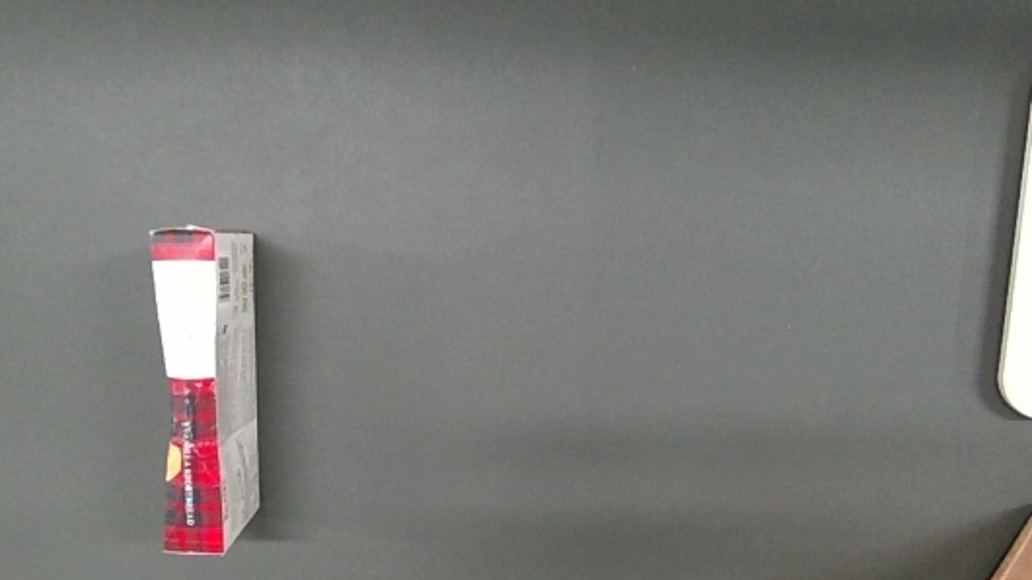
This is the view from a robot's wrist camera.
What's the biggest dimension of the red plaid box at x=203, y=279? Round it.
About 20 cm.
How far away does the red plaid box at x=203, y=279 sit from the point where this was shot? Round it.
About 45 cm.
